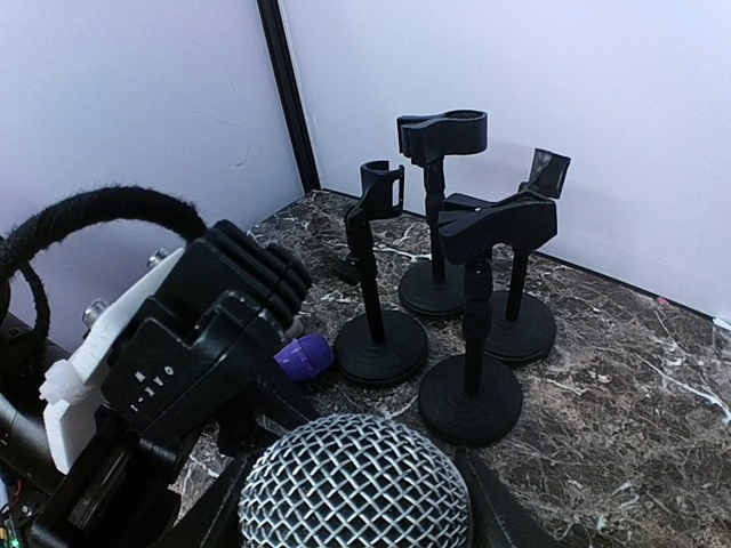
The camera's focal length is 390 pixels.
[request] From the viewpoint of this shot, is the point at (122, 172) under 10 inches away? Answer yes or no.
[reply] No.
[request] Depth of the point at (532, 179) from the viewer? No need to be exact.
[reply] 13 inches or so.
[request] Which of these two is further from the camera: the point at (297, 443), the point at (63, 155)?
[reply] The point at (63, 155) is more distant.
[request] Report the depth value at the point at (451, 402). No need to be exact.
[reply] The point at (451, 402) sits about 14 inches away.
